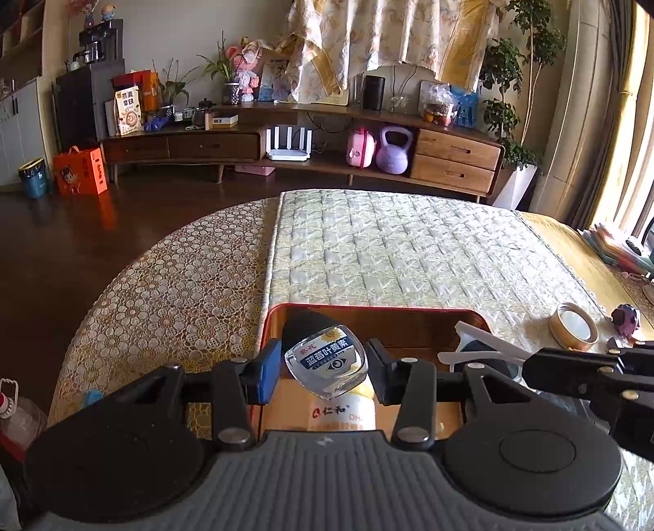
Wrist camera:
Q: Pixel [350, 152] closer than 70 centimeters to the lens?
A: no
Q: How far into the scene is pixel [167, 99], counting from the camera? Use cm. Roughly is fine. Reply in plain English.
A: Measured from the camera, pixel [167, 99] is 162 centimeters away.
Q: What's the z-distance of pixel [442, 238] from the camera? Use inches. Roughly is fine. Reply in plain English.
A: In camera coordinates, pixel [442, 238] has a depth of 18 inches.
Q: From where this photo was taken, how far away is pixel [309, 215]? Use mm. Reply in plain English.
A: The estimated depth of pixel [309, 215] from the camera is 455 millimeters.
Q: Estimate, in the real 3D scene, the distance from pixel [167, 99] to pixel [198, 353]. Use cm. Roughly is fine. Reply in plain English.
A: Measured point to point, pixel [167, 99] and pixel [198, 353] are 205 centimeters apart.
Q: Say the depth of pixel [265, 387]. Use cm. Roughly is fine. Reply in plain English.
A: From the lens, pixel [265, 387] is about 10 centimeters away.
